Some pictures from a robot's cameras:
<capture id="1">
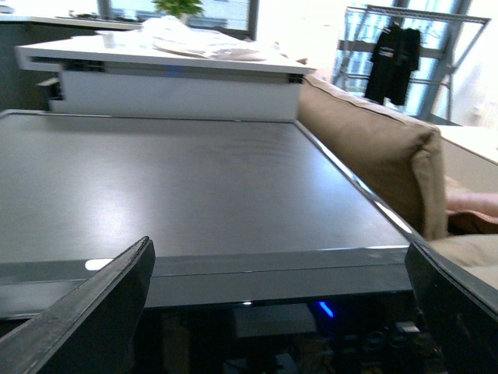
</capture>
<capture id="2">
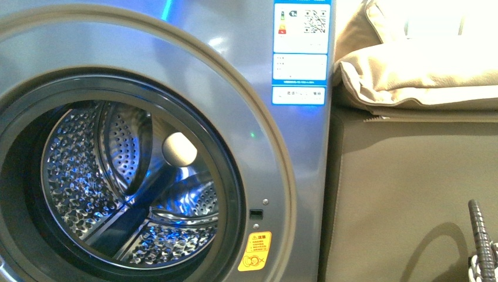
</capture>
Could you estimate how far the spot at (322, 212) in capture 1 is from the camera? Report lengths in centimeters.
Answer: 37.5
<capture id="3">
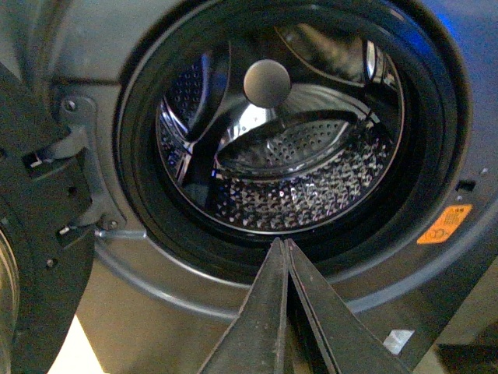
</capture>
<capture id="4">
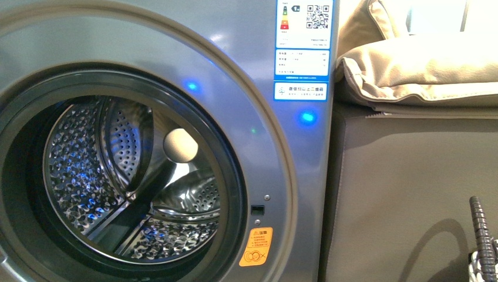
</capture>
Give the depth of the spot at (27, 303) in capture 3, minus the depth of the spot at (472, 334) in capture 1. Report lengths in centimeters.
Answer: 18.1
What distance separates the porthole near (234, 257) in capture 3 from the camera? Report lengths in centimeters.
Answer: 42.7
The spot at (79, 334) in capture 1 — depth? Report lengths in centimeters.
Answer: 6.4
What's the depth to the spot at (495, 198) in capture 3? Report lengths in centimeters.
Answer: 33.6
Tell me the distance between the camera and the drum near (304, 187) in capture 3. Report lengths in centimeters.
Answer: 79.1
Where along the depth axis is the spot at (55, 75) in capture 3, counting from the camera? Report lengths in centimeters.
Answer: 25.3
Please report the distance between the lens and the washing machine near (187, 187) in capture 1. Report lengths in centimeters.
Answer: 40.2
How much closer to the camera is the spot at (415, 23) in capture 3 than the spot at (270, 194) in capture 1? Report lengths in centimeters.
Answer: 15.5
